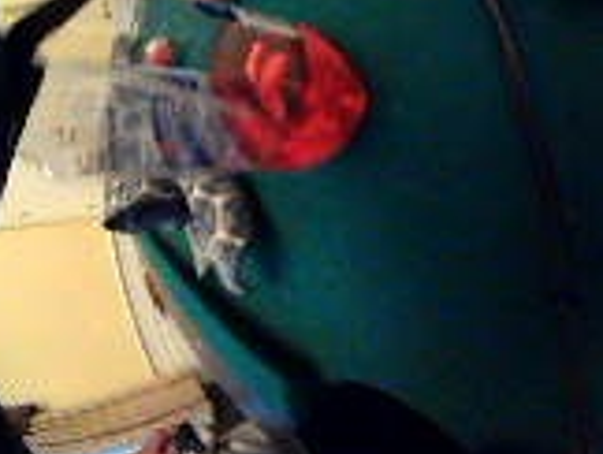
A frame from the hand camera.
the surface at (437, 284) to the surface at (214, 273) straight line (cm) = 28.9
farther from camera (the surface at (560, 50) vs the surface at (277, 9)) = surface at (277, 9)
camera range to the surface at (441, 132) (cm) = 11.4
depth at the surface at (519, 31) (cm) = 7.3
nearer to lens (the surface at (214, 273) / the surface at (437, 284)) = surface at (437, 284)
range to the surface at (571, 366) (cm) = 8.9
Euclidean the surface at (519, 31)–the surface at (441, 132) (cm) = 5.4
